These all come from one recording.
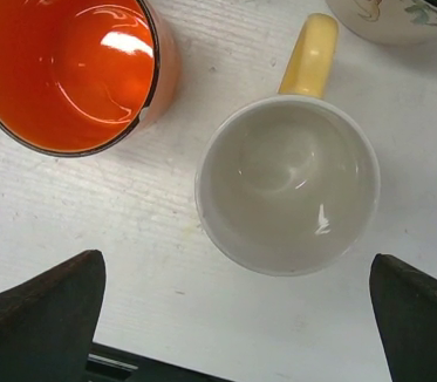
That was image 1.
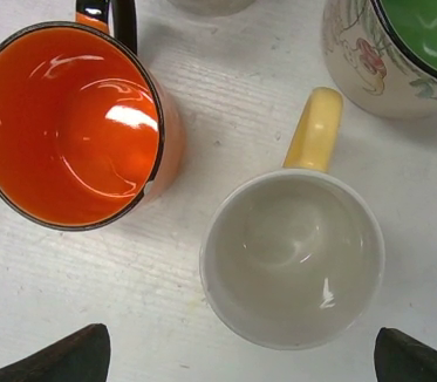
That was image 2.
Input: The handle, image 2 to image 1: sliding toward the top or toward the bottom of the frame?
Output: toward the top
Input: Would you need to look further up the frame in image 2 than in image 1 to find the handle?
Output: no
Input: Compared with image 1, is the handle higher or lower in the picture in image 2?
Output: lower
